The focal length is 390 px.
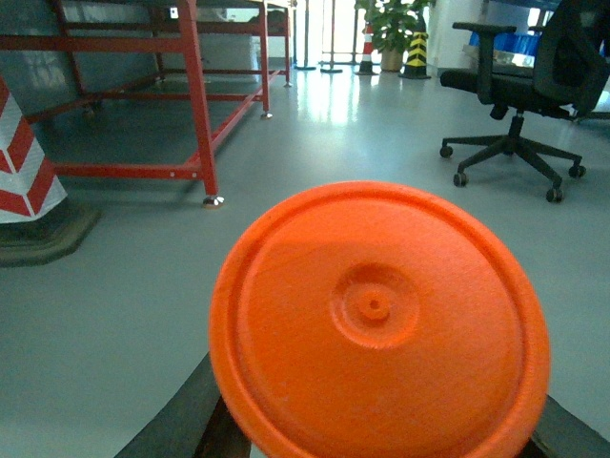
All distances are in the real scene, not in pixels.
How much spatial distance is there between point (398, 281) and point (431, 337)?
0.010m

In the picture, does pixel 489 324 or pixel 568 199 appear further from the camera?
pixel 568 199

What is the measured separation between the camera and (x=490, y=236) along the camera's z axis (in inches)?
2.53

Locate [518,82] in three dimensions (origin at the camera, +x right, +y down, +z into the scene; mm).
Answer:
(785, -592, 1456)

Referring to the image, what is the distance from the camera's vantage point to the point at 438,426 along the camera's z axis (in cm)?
6.1

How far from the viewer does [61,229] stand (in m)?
1.214

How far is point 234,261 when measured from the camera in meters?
0.064

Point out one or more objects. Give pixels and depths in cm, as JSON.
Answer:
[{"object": "red-and-white striped cone", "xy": [24, 162], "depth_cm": 111.6}, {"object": "capacitor", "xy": [380, 325], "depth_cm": 6.3}]

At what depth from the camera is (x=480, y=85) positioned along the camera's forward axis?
60.07 inches

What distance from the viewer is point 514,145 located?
1712 millimetres

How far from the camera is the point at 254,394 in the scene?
2.40 inches

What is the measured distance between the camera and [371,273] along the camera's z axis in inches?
2.47

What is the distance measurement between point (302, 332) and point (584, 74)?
179.5cm

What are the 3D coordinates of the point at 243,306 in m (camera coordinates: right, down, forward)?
(-0.011, 0.011, 0.063)

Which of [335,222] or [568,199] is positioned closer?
[335,222]

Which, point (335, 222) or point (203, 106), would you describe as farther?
point (203, 106)

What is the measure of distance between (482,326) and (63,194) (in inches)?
58.67

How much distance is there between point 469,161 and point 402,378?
1.781 metres
